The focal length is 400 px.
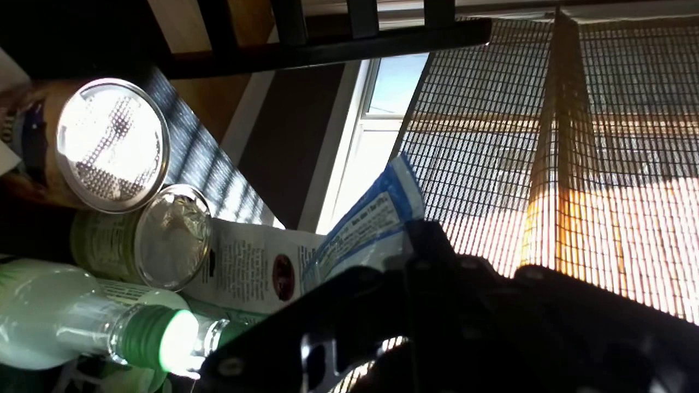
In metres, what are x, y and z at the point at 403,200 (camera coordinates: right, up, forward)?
(0.021, -0.001, 0.167)

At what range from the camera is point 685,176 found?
125.7 centimetres

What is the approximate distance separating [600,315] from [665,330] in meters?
0.01

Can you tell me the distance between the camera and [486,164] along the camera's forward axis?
1455 mm

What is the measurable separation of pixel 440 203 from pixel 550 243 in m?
0.37

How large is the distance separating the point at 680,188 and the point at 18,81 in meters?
1.58

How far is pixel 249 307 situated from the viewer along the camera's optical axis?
365 mm

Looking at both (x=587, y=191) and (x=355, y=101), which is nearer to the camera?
(x=587, y=191)

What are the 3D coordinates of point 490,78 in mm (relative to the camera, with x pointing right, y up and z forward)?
(553, 480, 1604)

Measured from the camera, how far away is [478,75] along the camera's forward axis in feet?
5.32

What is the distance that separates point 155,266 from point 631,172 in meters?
1.44

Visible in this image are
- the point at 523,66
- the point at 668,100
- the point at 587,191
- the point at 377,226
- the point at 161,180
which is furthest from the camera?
the point at 523,66

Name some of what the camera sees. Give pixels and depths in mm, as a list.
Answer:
- greenish can (173, 238): 314 mm
- brown can (112, 144): 252 mm
- blue packet (362, 218): 183 mm

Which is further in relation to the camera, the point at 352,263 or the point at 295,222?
the point at 295,222

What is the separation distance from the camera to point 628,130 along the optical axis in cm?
135.7

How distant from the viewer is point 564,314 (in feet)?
0.36

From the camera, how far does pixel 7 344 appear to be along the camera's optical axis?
6.92 inches

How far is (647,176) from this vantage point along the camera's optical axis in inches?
50.14
